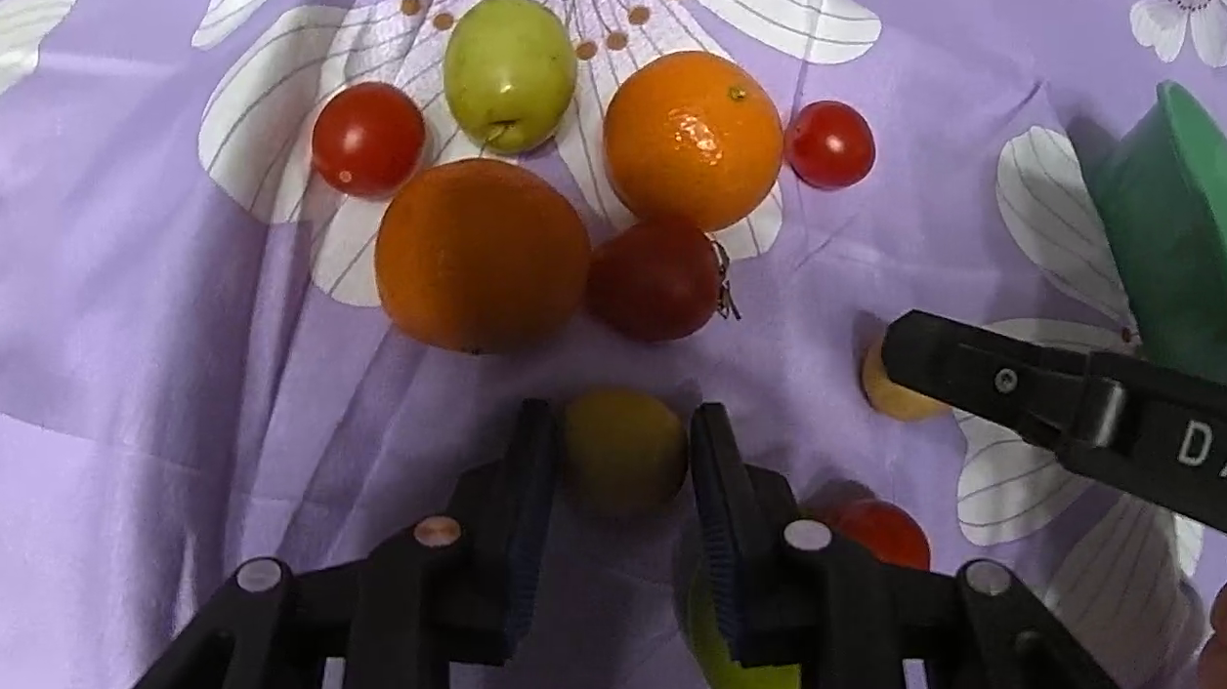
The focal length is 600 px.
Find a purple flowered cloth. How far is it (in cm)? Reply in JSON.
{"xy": [143, 315], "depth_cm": 8.1}
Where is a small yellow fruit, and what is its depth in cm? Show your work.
Position in the image: (621, 447)
Edge pixels: (620, 387), (629, 519)
Apparent size = √((629 − 620)² + (519 − 387)²) = 132 px
Actual size ≈ 2.6 cm
Depth = focal length × actual size / apparent size = 600 × 2.6 / 132 = 11.8 cm
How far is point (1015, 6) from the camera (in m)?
0.307
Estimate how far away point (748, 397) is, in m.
0.141
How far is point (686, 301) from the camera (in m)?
0.128
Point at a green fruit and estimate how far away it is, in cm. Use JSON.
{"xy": [753, 686], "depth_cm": 8.9}
